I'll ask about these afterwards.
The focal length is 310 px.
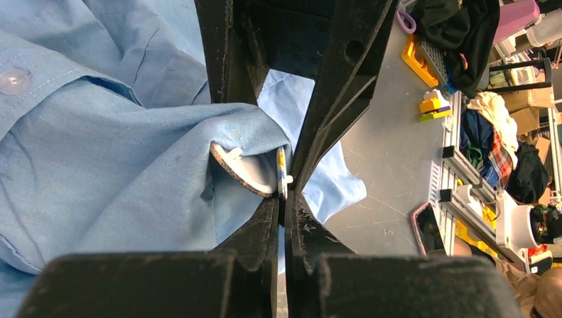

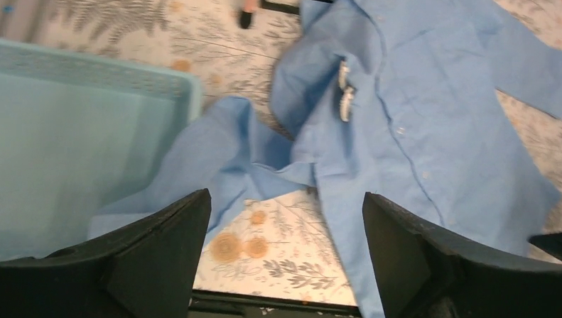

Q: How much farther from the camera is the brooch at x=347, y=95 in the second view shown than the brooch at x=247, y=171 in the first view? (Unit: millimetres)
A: 225 mm.
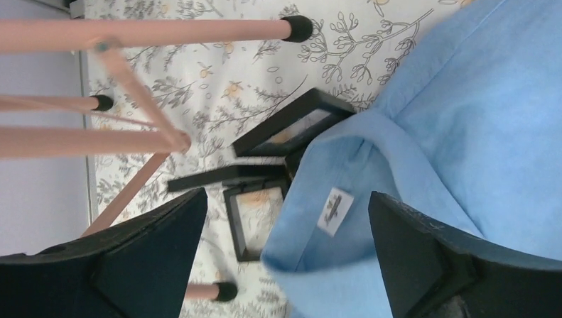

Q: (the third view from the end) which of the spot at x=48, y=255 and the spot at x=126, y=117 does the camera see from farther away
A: The spot at x=48, y=255.
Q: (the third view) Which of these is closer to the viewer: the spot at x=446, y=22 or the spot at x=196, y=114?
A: The spot at x=446, y=22.
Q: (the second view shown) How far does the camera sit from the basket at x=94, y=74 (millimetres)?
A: About 325 mm.
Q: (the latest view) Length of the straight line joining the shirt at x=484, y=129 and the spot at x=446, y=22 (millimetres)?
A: About 73 mm.
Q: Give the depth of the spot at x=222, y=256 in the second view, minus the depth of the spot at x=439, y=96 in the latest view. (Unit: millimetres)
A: 189 mm.
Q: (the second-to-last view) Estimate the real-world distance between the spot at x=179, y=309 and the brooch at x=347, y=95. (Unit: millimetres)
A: About 299 mm.
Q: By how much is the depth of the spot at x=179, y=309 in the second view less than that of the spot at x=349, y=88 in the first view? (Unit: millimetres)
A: 32 mm.
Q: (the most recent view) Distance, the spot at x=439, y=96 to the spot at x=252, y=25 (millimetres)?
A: About 135 mm.
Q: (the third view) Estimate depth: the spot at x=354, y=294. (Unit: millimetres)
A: About 206 mm.
